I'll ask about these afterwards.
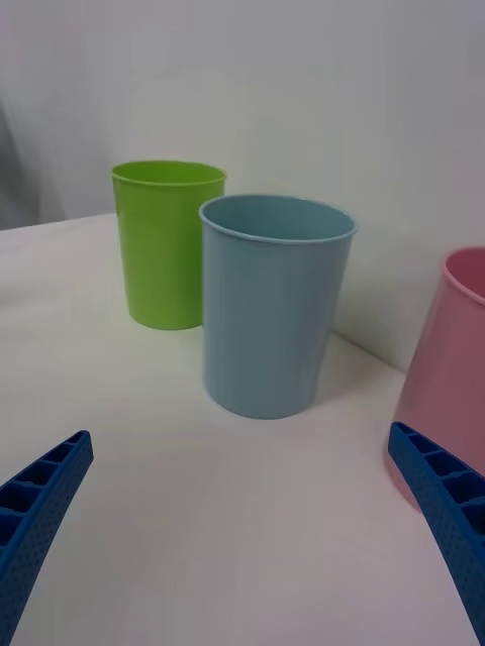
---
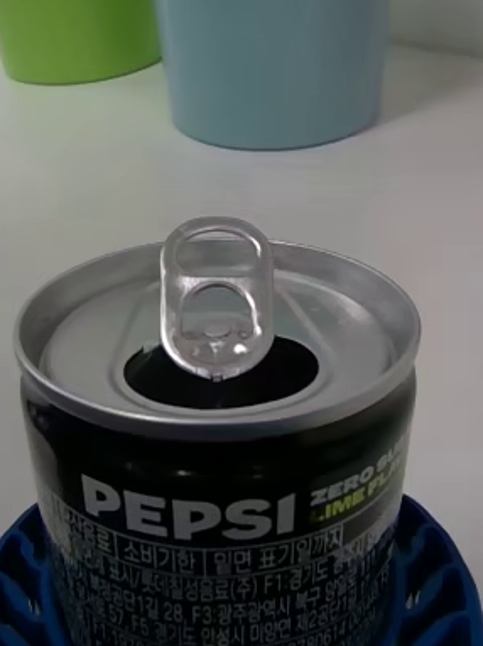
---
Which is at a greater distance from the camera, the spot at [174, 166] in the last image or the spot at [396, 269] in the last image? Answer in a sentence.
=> Out of the spot at [174, 166] in the last image and the spot at [396, 269] in the last image, the one further from the camera is the spot at [174, 166] in the last image.
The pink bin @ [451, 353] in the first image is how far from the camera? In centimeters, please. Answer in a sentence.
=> From the lens, the pink bin @ [451, 353] in the first image is about 30.9 cm away.
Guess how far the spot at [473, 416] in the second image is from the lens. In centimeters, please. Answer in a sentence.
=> The z-distance from the camera to the spot at [473, 416] in the second image is 23.6 cm.
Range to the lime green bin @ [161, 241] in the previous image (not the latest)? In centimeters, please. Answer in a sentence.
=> In camera coordinates, the lime green bin @ [161, 241] in the previous image (not the latest) has a depth of 53.9 cm.
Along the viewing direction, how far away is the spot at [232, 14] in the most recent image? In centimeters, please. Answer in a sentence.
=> The spot at [232, 14] in the most recent image lies at roughly 36.7 cm from the camera.
